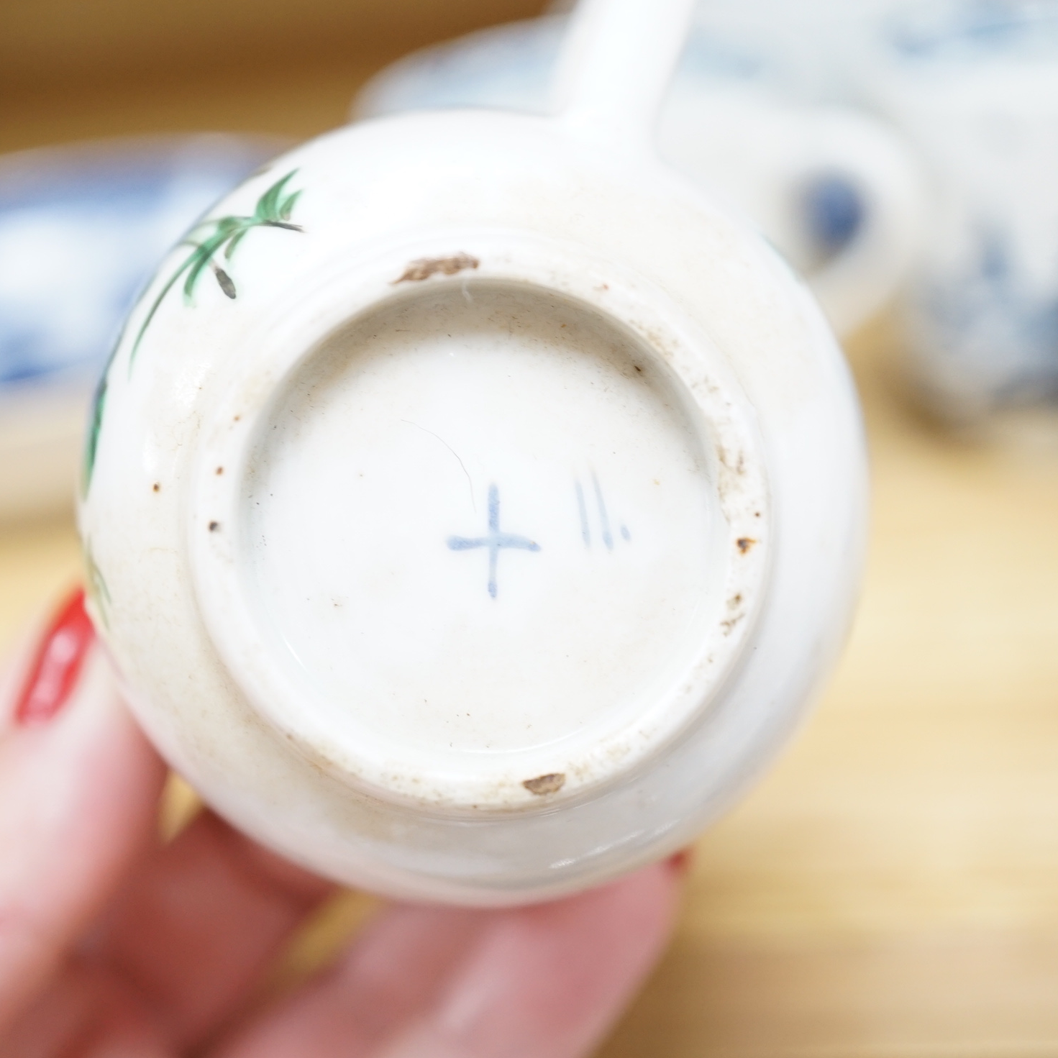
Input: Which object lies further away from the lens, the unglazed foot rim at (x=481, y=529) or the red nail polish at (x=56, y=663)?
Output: The red nail polish
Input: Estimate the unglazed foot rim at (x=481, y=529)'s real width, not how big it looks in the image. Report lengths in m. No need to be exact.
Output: 0.04m
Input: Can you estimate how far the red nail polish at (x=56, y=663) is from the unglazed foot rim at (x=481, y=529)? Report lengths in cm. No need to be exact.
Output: 5cm
